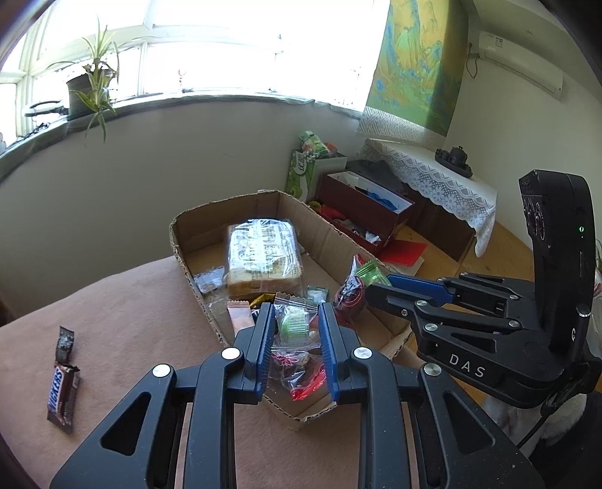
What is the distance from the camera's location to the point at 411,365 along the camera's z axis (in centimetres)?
20.5

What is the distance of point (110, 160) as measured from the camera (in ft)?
1.323

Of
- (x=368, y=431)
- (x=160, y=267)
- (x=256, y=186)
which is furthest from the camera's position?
(x=256, y=186)

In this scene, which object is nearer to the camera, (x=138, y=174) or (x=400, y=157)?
(x=138, y=174)

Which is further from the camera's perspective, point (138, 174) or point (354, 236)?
point (354, 236)

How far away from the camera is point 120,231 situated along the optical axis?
20.54 inches

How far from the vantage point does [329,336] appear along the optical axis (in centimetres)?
9.2

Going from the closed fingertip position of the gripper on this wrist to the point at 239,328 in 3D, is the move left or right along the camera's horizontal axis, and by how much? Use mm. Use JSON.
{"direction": "left", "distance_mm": 48}

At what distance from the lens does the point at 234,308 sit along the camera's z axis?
0.660 ft

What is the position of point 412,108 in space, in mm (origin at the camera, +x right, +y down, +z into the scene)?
(696, -848, 1067)

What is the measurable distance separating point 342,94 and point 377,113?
3.421 ft

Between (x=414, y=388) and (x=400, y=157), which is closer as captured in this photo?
(x=414, y=388)

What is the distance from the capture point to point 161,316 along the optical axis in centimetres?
21.3

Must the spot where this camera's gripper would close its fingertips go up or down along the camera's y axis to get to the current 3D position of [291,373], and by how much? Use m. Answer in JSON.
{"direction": "down", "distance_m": 0.056}

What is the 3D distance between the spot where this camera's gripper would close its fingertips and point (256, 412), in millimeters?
113

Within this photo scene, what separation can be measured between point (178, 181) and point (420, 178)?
948 millimetres

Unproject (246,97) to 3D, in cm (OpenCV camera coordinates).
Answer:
(-14.6, -44.7, 56.1)

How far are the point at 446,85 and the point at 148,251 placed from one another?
2.106 m

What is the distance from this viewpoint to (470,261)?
88.2cm

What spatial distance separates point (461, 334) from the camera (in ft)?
0.282

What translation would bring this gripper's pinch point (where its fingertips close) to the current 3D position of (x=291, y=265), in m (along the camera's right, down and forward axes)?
(-0.006, -0.020, 0.108)

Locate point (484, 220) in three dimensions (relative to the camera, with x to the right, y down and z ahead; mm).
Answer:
(745, -116, 690)

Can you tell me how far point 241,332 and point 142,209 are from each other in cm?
62.3

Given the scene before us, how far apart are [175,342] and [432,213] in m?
1.376

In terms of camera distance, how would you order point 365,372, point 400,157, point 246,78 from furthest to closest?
point 246,78 → point 400,157 → point 365,372

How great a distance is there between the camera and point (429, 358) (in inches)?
3.61

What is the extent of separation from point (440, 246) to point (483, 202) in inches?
21.32
